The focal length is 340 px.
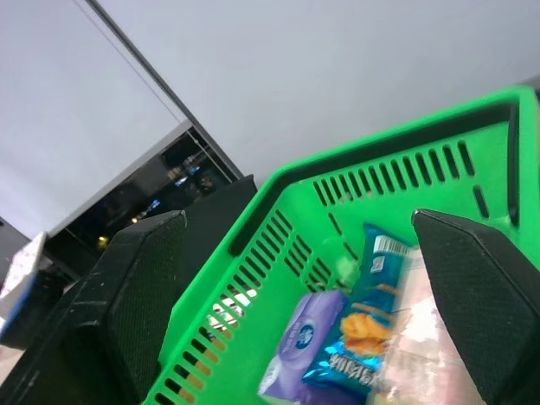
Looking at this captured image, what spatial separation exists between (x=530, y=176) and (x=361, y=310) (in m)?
0.16

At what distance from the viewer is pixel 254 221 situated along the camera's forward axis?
0.35 meters

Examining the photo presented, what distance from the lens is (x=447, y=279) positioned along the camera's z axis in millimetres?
84

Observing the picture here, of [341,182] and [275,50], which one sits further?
[275,50]

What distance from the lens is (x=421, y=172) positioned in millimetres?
287

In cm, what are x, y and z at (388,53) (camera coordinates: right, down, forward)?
(22.3, -28.3, 64.1)

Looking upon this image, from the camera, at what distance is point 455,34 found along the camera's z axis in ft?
1.89

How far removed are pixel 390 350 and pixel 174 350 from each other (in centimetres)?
16.5

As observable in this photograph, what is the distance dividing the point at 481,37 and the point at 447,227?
63.6 cm

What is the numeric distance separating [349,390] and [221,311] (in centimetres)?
12.7

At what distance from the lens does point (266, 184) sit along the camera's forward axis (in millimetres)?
374

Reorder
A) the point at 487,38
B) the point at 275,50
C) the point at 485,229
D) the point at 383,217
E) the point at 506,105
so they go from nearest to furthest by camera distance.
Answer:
1. the point at 485,229
2. the point at 506,105
3. the point at 383,217
4. the point at 487,38
5. the point at 275,50

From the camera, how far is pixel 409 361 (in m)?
0.20

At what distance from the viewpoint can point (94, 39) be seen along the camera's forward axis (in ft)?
2.93

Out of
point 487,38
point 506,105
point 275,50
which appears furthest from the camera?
point 275,50

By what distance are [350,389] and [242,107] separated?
720 millimetres

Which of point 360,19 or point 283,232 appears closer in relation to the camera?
point 283,232

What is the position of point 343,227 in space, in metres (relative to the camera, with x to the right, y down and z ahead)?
(0.081, 0.027, 0.373)

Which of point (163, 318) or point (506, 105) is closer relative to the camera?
point (163, 318)

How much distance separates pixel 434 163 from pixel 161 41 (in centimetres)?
77.3

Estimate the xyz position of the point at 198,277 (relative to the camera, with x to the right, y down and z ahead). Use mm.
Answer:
(-64, 67, 306)

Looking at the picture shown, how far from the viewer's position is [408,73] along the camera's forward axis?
2.121 feet

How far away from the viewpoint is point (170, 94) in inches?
36.42
